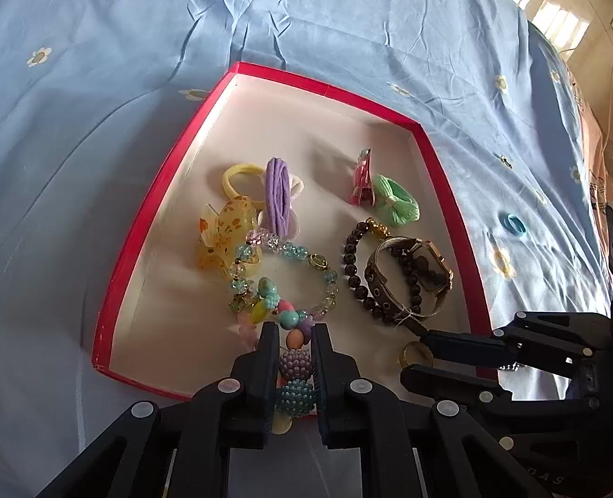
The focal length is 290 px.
(1) Checking: how far is the green bow at x=396, y=201 from my camera right now? No need to be exact. Reply in plain English.
Solution: The green bow at x=396, y=201 appears at a camera distance of 0.20 m.
(2) Checking: how far is pixel x=324, y=257 from my camera right now? No need to be exact. Reply in plain English.
Solution: Pixel x=324, y=257 appears at a camera distance of 0.17 m.
(3) Checking: how far is the red box at x=137, y=252 from my camera right now? No need to be exact. Reply in plain English.
Solution: The red box at x=137, y=252 appears at a camera distance of 0.12 m.
(4) Checking: how far is the amber clip at x=220, y=233 from my camera right now? No need to be exact. Reply in plain English.
Solution: The amber clip at x=220, y=233 appears at a camera distance of 0.13 m.
(5) Checking: how far is the pink clip at x=361, y=178 from my camera right now? No need to be exact. Reply in plain English.
Solution: The pink clip at x=361, y=178 appears at a camera distance of 0.21 m.
(6) Checking: how far is pixel x=399, y=46 from my camera right now? No need to be exact. Reply in plain English.
Solution: Pixel x=399, y=46 appears at a camera distance of 0.41 m.
(7) Depth of pixel x=486, y=230 from the viewer? No need to be exact. Reply in plain English.
Solution: Looking through the camera, pixel x=486, y=230 is about 0.26 m away.
(8) Work out how far pixel x=101, y=214 is from the camera's viewpoint. No need to be exact. Reply in plain English.
Solution: The image puts pixel x=101, y=214 at a depth of 0.13 m.
